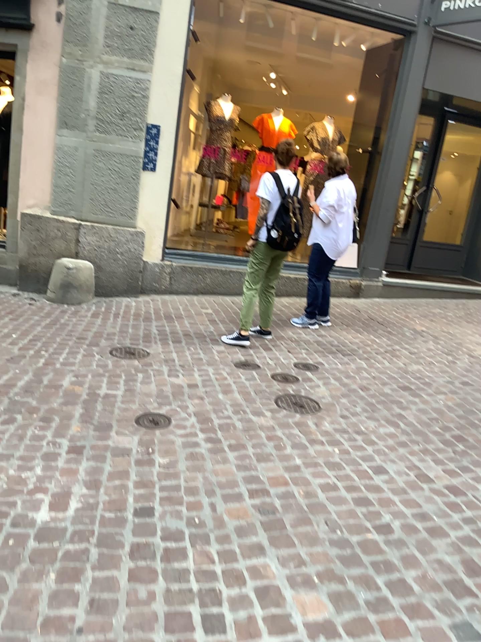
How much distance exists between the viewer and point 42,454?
249 cm

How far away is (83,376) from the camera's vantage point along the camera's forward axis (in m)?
3.48

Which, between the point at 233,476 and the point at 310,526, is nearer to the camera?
the point at 310,526

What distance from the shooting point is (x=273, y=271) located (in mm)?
4473

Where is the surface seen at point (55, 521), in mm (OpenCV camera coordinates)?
(-696, 783, 2014)

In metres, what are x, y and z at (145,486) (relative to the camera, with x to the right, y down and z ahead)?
(-0.41, 0.74, 2.30)

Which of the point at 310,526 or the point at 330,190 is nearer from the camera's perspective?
the point at 310,526

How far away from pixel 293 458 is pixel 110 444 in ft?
2.99

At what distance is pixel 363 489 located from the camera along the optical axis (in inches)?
96.4

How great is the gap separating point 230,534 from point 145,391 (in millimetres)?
1455

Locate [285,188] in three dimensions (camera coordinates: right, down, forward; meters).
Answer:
(0.36, -0.98, 4.17)

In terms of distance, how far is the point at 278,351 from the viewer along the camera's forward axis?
4.38 m

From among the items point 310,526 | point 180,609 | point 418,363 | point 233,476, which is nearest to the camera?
point 180,609

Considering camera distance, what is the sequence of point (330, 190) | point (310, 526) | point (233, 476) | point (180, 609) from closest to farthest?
1. point (180, 609)
2. point (310, 526)
3. point (233, 476)
4. point (330, 190)

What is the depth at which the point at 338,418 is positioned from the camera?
3.20 meters

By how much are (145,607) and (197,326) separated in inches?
129

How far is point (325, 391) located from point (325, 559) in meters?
1.74

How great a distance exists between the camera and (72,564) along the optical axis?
1796 millimetres

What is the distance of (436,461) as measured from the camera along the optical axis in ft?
9.09

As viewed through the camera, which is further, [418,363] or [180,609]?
[418,363]

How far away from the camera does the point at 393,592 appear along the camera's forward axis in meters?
1.82

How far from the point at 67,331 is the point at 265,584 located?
308 cm

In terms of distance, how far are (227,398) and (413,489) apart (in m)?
1.26
